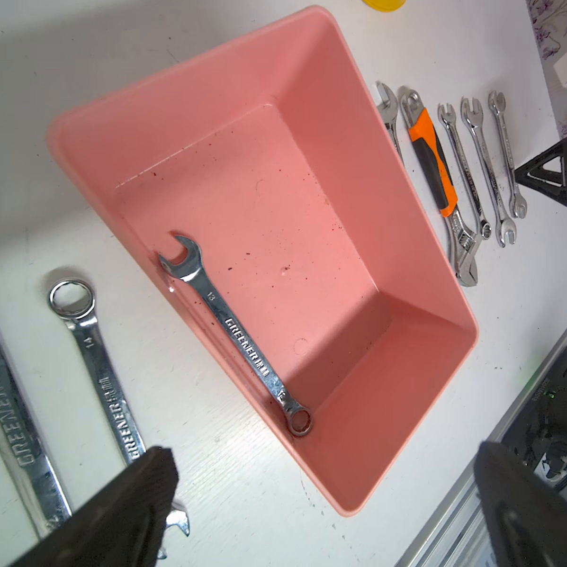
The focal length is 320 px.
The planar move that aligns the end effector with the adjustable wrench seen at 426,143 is 0.100 meters to the right and 0.057 meters up.
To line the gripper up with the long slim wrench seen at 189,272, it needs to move 0.094 meters to the left.
